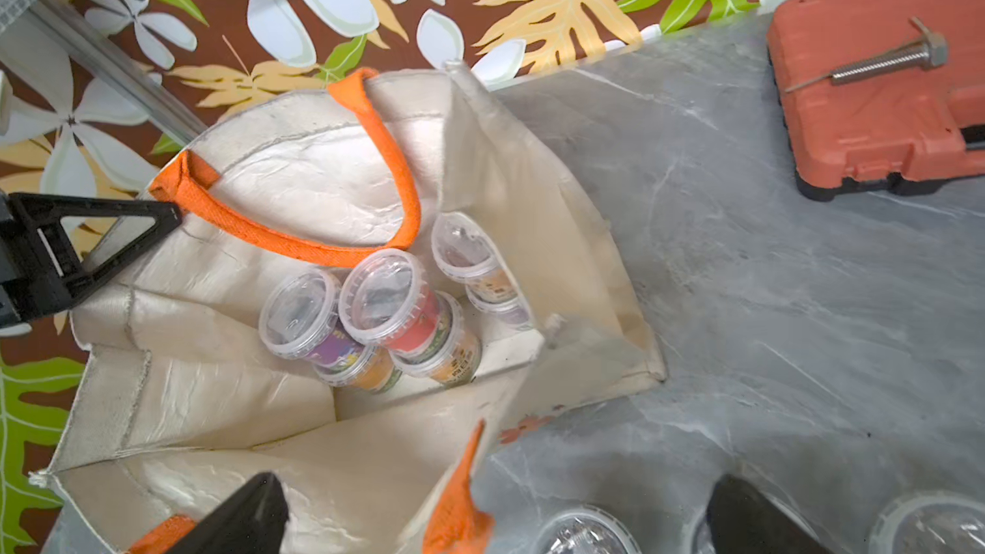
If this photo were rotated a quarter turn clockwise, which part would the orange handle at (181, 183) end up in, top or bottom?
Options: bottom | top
top
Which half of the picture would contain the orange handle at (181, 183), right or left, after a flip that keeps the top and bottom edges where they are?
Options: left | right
right
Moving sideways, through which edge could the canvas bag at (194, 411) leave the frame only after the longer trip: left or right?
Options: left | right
right
